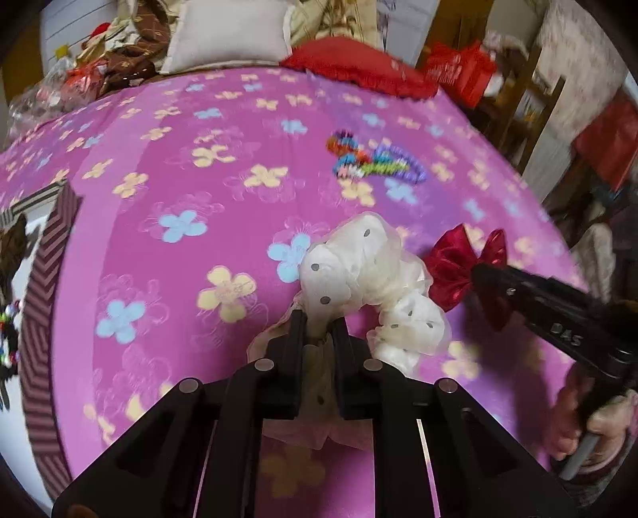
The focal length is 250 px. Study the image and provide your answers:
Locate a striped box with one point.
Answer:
(44, 303)

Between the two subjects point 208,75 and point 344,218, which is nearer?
point 344,218

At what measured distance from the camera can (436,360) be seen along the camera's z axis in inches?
6.12

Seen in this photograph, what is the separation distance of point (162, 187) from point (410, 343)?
242 millimetres

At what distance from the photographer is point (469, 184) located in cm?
30.1

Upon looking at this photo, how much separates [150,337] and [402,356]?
15.3cm

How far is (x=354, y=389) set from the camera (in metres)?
0.07

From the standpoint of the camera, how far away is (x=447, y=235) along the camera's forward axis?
0.547 ft

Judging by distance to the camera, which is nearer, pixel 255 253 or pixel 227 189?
pixel 255 253

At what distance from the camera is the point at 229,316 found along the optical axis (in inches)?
5.89

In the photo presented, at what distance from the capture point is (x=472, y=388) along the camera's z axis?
145 millimetres

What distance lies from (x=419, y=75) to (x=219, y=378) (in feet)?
2.50

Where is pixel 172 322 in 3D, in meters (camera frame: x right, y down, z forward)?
(-0.094, 0.041, 0.139)

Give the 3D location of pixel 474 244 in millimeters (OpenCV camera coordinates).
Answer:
(176, -18, 231)

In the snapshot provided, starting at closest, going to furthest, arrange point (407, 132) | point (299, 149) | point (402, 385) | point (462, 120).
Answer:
point (402, 385), point (299, 149), point (407, 132), point (462, 120)

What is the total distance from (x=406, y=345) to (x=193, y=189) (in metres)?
0.21

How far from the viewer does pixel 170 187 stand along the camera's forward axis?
0.652 ft

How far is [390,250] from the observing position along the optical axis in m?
0.13
